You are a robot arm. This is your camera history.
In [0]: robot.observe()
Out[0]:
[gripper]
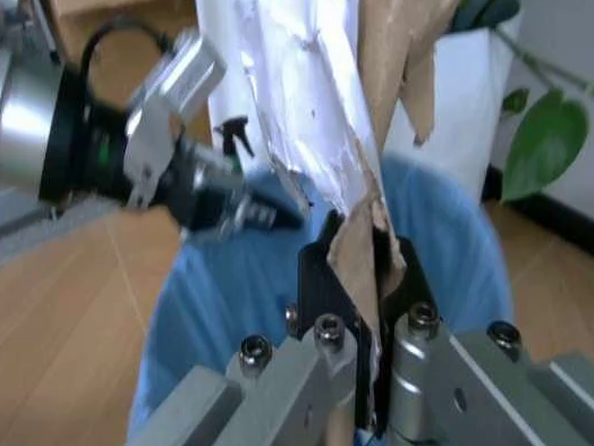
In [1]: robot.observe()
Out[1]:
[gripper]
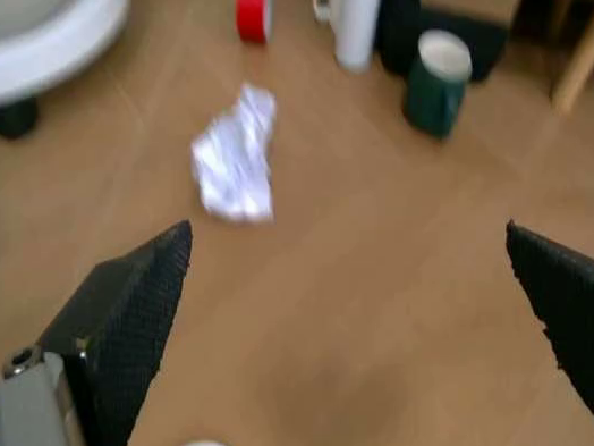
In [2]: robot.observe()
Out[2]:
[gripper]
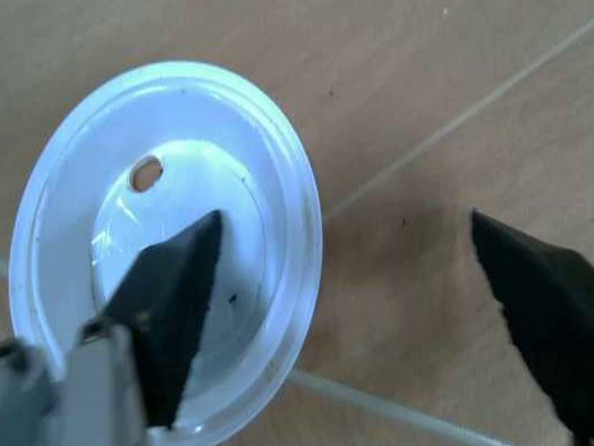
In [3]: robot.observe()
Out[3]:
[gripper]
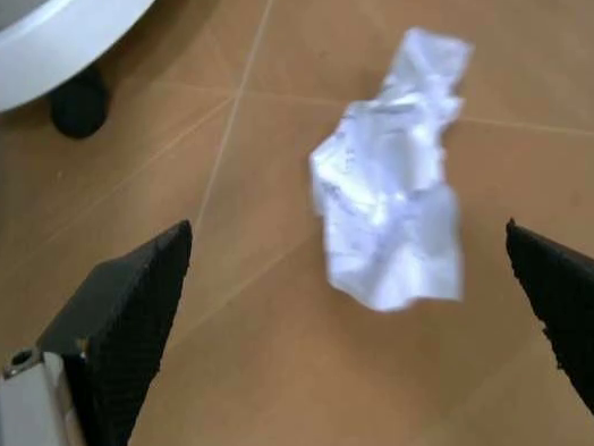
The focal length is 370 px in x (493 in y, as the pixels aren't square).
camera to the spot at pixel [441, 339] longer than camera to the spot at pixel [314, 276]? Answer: No
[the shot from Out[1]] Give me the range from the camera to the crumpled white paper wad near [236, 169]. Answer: 48.7 cm.
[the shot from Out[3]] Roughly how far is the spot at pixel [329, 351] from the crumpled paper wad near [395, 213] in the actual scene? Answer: Best guess: 9.4 cm.
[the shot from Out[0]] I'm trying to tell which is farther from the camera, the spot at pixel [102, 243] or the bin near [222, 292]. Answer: I think the spot at pixel [102, 243].
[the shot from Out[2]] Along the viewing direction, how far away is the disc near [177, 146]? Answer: Somewhere near 15.1 cm.
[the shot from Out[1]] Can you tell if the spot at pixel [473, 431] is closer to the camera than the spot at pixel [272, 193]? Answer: Yes
